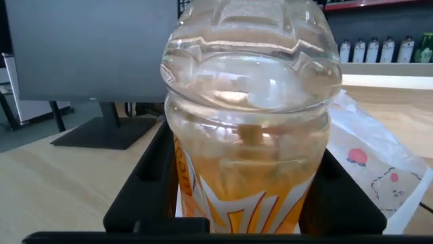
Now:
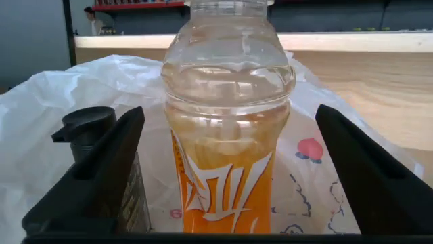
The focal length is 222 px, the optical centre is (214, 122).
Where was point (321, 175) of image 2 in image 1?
[364, 175]
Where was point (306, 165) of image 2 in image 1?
[354, 167]
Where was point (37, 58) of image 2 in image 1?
[157, 81]
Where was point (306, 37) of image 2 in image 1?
[359, 75]
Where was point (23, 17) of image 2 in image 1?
[151, 54]
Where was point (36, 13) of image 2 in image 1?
[160, 51]
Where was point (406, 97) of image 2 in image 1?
out of view
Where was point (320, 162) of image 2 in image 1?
[364, 165]
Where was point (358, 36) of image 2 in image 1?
[400, 76]
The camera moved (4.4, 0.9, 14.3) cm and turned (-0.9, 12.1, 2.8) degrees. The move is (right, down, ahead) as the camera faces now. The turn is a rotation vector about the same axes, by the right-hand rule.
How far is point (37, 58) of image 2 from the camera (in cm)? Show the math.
In image 1: (157, 81)
Lens distortion: small
Corrected for the turn = (157, 81) rotated by (0.9, -12.1, -2.8) degrees = (101, 78)
Shift in x = 101 - 37 = 64 px
Pixels from centre = 101 - 214 = -113 px
Depth = (focal length * move right - pixels from centre * move ahead) / shift = (222 * 4.4 - (-113) * 14.3) / 64 = (976.8 - (-1615.9)) / 64 = 2592.7 / 64 = 40.5 cm
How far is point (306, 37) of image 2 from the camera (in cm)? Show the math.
In image 1: (359, 75)
Lens distortion: small
Corrected for the turn = (359, 75) rotated by (0.9, -12.1, -2.8) degrees = (298, 71)
Shift in y = 71 - 37 = 34 px
Pixels from centre = 71 - 122 = -51 px
Depth = (focal length * move down - pixels from centre * move ahead) / shift = (222 * 0.9 - (-51) * 14.3) / 34 = (199.8 - (-729.3)) / 34 = 929.1 / 34 = 27.3 cm
